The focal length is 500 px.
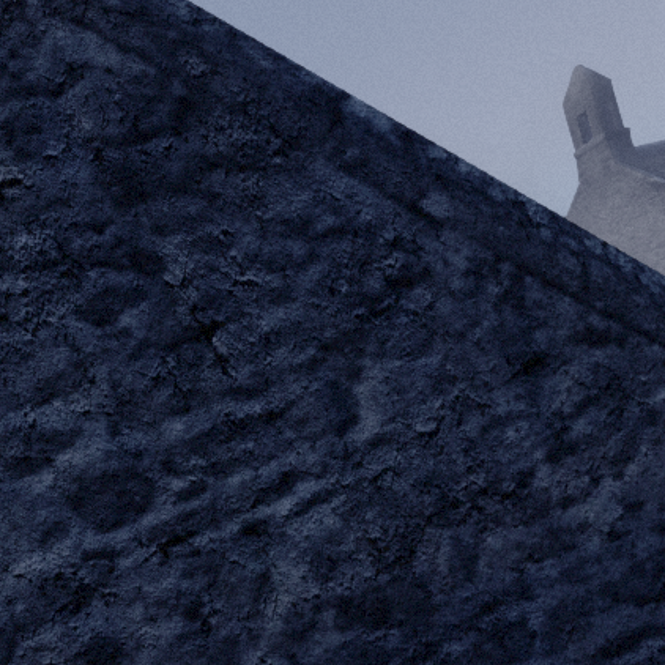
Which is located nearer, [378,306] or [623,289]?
[378,306]

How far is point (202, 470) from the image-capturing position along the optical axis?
1482 millimetres

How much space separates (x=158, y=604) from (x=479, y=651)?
1.08 meters

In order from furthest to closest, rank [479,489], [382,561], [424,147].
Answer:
[424,147] → [479,489] → [382,561]

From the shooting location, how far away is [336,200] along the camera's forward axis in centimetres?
169

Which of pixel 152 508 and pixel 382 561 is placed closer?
pixel 152 508

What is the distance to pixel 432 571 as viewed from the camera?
5.26 ft

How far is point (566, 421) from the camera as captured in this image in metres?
1.78

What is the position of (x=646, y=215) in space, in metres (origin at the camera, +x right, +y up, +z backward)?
(13.12, 4.72, -22.70)

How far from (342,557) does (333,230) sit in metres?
1.05

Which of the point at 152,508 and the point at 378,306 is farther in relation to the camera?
the point at 378,306

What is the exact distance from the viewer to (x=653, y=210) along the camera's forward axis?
2238cm

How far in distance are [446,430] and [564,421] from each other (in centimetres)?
44

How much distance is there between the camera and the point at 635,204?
2309 cm

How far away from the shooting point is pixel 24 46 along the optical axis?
1.55 metres

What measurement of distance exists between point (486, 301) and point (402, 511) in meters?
0.76

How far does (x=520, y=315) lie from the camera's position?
179 centimetres

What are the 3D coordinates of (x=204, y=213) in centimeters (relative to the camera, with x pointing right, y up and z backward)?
(-40, 36, -159)

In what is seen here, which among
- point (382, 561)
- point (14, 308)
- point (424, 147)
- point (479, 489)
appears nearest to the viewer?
point (14, 308)

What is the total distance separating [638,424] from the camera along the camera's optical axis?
184 centimetres

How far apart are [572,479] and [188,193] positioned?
5.25 ft

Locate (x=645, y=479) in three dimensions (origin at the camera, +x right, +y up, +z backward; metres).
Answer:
(1.12, -0.54, -1.82)

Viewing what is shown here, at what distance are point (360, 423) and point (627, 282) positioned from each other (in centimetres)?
114
